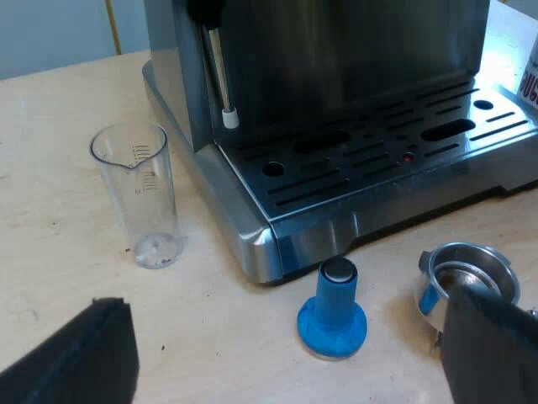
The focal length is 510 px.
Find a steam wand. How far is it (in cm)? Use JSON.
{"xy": [223, 76], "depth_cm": 39.7}
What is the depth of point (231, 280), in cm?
41.2
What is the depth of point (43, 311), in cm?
39.2
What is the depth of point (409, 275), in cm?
41.4
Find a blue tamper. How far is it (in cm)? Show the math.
Position in the image: (332, 313)
Endpoints: (300, 308), (362, 308)
Apparent size = 362 - 300 = 62 px
True size: about 4.5 cm
Depth = focal length * true size / apparent size = 510 * 4.5 / 62 = 37.0 cm
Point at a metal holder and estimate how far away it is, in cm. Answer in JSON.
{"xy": [469, 268], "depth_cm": 35.7}
